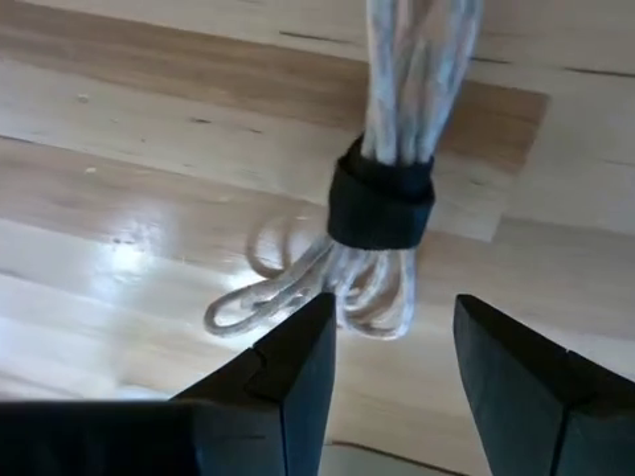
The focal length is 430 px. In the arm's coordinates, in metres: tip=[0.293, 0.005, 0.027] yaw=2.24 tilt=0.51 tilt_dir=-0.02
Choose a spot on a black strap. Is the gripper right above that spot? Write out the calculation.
Black strap: pixel (381, 206)
Spot straight below the gripper: (433, 242)
Gap right in the image ~ -0.009 m
Gap up in the image ~ 0.031 m
Image right, in the arm's axes = (cos(yaw), sin(yaw)) = (cos(2.24), sin(2.24)) = (-0.620, 0.784)
Image up, in the arm's axes = (-sin(yaw), cos(yaw)) = (-0.784, -0.620)
Move = gap right * image right + gap up * image up = -0.009 * (-0.620, 0.784) + 0.031 * (-0.784, -0.620) = (-0.019, -0.026) m
New position = tip + move = (0.293, 0.005) + (-0.019, -0.026) = (0.274, -0.021) m
Length of the move = sqrt((-0.019)**2 + (-0.026)**2) = 0.032 m
Lined up (within 0.02 m)? 0.032 >= 0.02, so no
